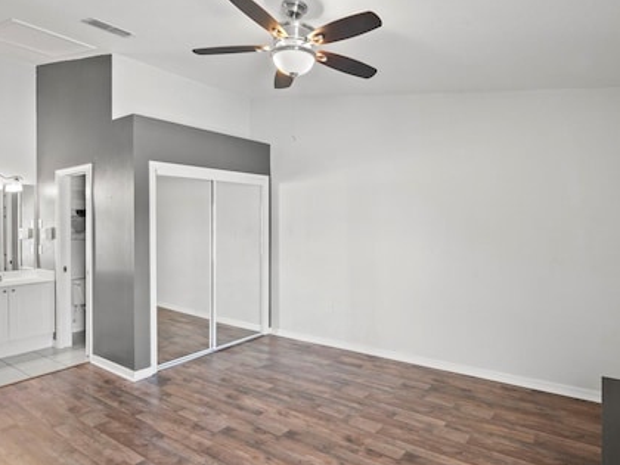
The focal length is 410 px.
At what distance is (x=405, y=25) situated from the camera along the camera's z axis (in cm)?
247

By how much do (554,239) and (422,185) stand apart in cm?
128

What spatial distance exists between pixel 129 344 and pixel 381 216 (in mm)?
2699

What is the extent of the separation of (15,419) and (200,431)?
4.63 feet

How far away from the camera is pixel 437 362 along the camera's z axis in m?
3.94

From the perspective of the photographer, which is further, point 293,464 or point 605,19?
point 293,464

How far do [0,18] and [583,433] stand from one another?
507 cm

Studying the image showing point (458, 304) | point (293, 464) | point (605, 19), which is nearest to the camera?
point (605, 19)

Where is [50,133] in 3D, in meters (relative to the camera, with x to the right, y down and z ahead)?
(-2.85, -1.11, 4.87)

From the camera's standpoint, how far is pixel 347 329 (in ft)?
15.0

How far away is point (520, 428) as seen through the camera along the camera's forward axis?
2.80m

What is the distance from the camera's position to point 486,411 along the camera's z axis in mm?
3071

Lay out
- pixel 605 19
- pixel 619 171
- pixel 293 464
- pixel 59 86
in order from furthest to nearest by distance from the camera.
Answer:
pixel 59 86
pixel 619 171
pixel 293 464
pixel 605 19

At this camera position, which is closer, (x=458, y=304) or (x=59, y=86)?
(x=458, y=304)

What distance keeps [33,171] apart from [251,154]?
2528 mm

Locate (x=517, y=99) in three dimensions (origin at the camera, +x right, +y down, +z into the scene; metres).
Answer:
(1.84, -1.17, 3.44)

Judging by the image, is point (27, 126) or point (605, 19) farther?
point (27, 126)

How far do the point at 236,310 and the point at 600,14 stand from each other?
4.27 metres

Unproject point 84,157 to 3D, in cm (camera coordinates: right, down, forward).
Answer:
(-227, -77, 444)

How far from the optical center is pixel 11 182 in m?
4.88

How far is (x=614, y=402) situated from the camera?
6.98 feet

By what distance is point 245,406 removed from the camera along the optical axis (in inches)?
130

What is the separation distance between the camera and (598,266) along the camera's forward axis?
314 cm
